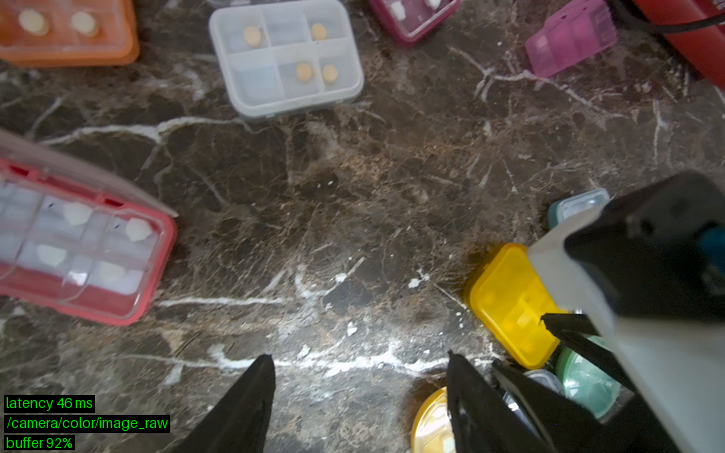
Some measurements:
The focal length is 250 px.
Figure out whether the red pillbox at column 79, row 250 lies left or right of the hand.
left
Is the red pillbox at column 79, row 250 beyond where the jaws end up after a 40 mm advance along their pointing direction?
yes
